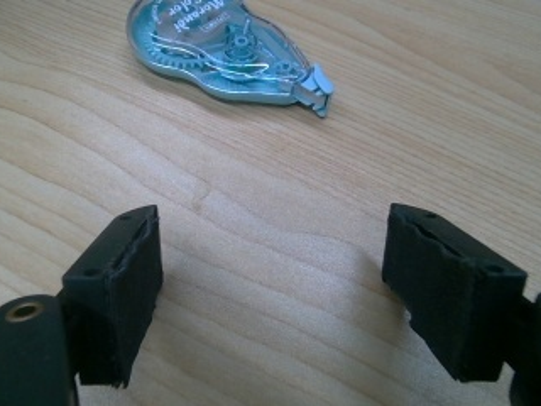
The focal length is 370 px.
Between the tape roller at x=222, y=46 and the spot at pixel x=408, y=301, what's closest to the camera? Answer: For the tape roller at x=222, y=46 versus the spot at pixel x=408, y=301, closer to the camera is the spot at pixel x=408, y=301.
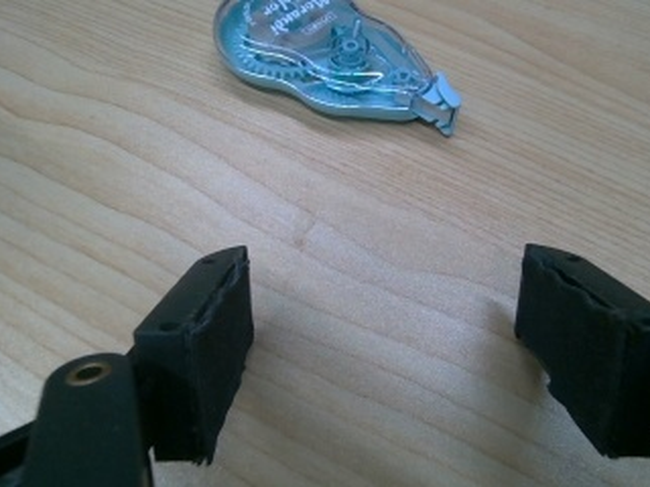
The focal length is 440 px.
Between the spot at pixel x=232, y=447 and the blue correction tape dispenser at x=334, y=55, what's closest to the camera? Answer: For the spot at pixel x=232, y=447 versus the blue correction tape dispenser at x=334, y=55, closer to the camera is the spot at pixel x=232, y=447.
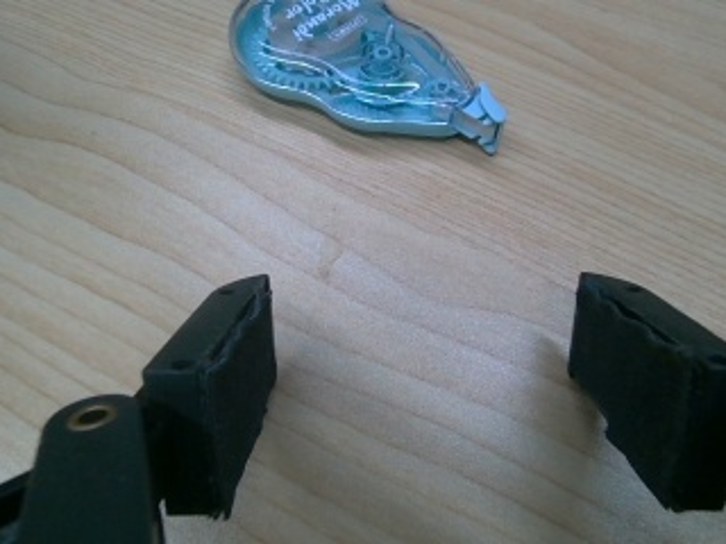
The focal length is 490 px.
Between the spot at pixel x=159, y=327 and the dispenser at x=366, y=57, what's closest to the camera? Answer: For the spot at pixel x=159, y=327 versus the dispenser at x=366, y=57, closer to the camera is the spot at pixel x=159, y=327.
